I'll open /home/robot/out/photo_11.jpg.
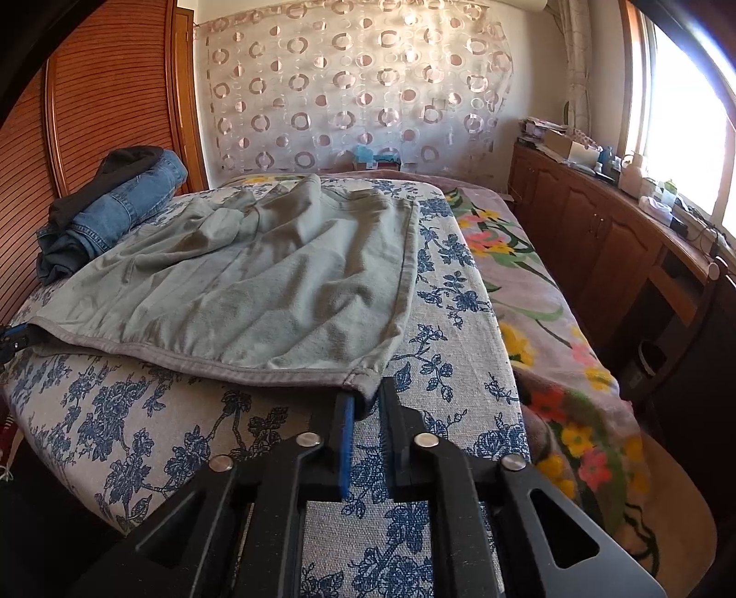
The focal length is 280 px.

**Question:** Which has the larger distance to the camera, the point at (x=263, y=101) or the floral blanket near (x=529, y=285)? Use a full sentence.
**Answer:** Of the two, the point at (x=263, y=101) and the floral blanket near (x=529, y=285), the farther is the point at (x=263, y=101).

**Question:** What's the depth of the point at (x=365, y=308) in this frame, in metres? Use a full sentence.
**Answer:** In this image, the depth of the point at (x=365, y=308) is roughly 0.19 metres.

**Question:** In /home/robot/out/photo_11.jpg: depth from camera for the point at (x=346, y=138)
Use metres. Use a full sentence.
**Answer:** Looking through the camera, the point at (x=346, y=138) is about 1.79 metres away.

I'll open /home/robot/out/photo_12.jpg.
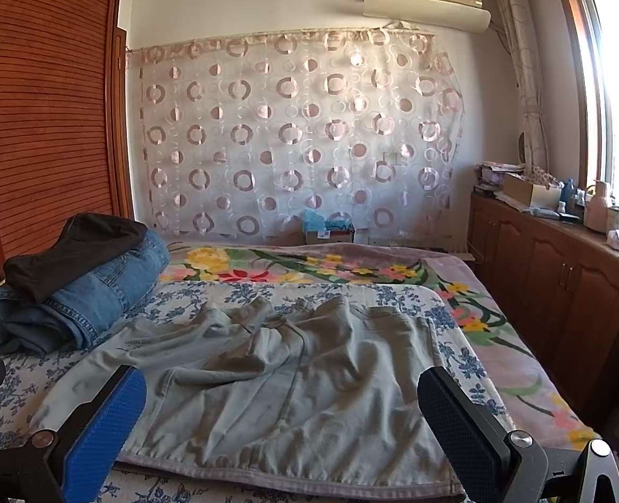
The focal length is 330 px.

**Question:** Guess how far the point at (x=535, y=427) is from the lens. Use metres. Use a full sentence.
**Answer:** The point at (x=535, y=427) lies at roughly 0.46 metres from the camera.

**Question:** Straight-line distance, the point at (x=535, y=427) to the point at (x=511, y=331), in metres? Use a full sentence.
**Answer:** From the point at (x=535, y=427) to the point at (x=511, y=331) it is 0.43 metres.

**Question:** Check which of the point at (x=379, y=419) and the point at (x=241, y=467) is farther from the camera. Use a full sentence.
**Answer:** Out of the point at (x=379, y=419) and the point at (x=241, y=467), the one further from the camera is the point at (x=379, y=419).

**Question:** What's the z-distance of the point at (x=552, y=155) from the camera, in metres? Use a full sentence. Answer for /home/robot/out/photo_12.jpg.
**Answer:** The point at (x=552, y=155) lies at roughly 1.62 metres from the camera.

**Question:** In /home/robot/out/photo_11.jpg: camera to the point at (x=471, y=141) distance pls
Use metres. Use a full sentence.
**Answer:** From the lens, the point at (x=471, y=141) is about 1.68 metres away.

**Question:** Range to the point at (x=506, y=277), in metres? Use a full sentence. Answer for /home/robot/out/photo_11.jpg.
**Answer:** The point at (x=506, y=277) lies at roughly 0.69 metres from the camera.

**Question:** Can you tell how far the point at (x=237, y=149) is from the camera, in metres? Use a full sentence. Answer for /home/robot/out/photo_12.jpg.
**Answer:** The photo places the point at (x=237, y=149) at a depth of 2.15 metres.

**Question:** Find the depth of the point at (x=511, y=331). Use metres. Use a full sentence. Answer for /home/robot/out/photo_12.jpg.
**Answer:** The point at (x=511, y=331) has a depth from the camera of 0.85 metres.

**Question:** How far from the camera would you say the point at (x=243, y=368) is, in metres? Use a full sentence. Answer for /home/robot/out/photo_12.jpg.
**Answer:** The point at (x=243, y=368) has a depth from the camera of 0.27 metres.

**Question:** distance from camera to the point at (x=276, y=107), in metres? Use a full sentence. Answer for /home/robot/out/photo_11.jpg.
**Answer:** In camera coordinates, the point at (x=276, y=107) has a depth of 1.63 metres.

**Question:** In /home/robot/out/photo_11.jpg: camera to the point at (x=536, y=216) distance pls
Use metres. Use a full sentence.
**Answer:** Measured from the camera, the point at (x=536, y=216) is 1.51 metres away.

